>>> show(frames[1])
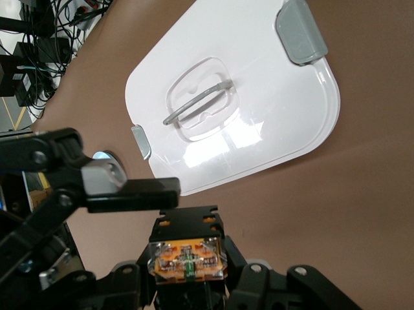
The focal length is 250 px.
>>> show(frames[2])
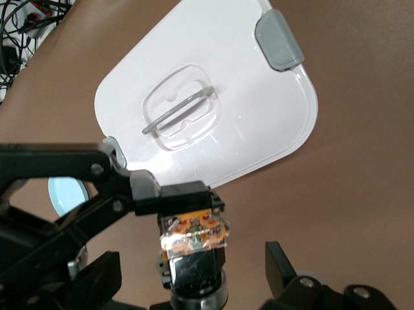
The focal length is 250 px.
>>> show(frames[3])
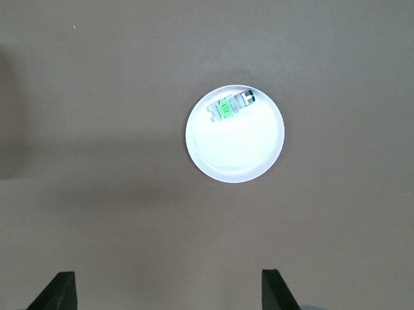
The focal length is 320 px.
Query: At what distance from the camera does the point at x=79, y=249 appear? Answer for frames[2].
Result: 6.7 inches
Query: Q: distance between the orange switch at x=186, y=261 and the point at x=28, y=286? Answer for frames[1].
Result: 4.3 inches
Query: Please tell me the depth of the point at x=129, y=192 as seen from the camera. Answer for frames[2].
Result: 6.9 inches
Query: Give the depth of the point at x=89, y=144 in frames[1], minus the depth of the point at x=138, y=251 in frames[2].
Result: 8.0 inches
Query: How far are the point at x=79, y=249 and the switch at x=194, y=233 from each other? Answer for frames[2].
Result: 3.1 inches
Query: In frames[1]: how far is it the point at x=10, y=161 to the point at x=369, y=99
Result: 16.2 inches
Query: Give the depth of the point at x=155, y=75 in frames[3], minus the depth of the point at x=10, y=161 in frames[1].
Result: 17.8 inches
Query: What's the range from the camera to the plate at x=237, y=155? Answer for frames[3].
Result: 24.2 inches
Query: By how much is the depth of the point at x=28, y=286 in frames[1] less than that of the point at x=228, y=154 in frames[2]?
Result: 7.5 inches
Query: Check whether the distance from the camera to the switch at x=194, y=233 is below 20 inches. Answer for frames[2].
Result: yes
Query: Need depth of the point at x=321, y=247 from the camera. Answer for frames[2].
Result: 17.8 inches
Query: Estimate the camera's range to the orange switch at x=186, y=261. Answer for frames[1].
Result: 4.4 inches
